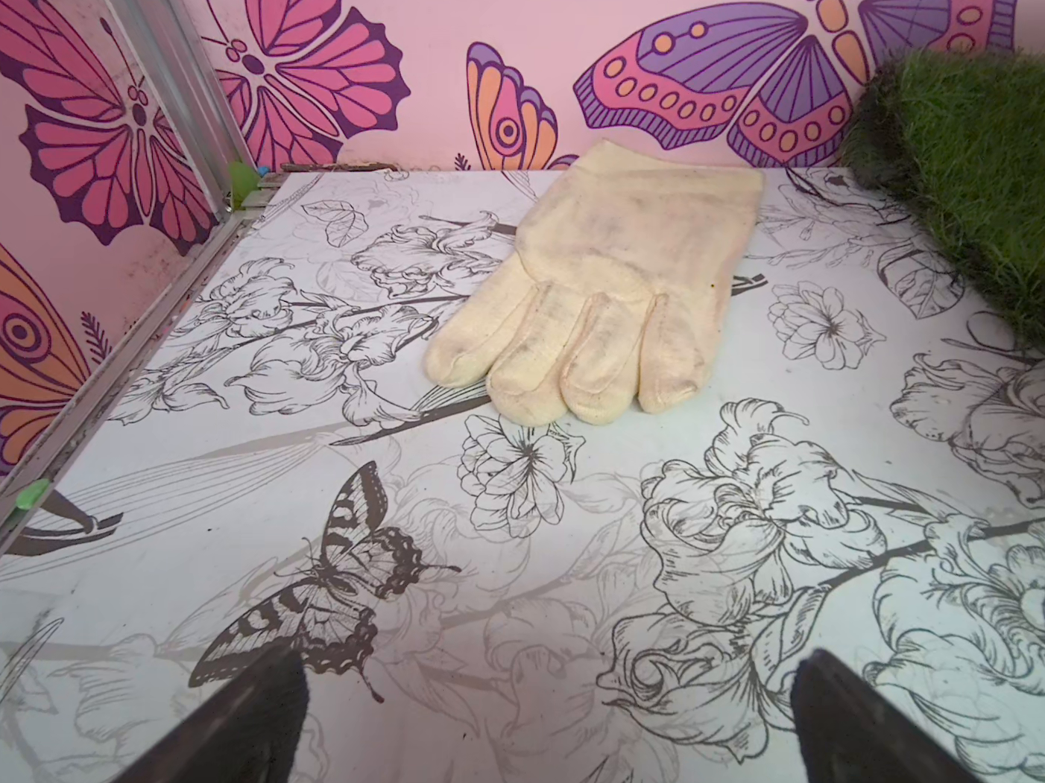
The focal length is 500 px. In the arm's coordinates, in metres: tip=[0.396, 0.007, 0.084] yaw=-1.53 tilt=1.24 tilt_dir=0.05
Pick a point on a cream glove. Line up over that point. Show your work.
Cream glove: pixel (593, 287)
Going straight down, the gripper lands at: (559, 764)
Error right in the image ≈ 0.022 m
Error up in the image ≈ 0.204 m
Image right, in the arm's axes = (cos(yaw), sin(yaw)) = (cos(-1.53), sin(-1.53)) = (0.041, -0.999)
Image up, in the arm's axes = (-sin(yaw), cos(yaw)) = (0.999, 0.041)
Move = error right * image right + error up * image up = 0.022 * (0.041, -0.999) + 0.204 * (0.999, 0.041) = (0.205, -0.014) m
Goal = tip + move = (0.396, 0.007) + (0.205, -0.014) = (0.601, -0.007) m
Distance to move = sqrt(0.205^2 + (-0.014)^2) = 0.205 m
Lined up already (within 0.02 m)? 0.205 >= 0.02, so no
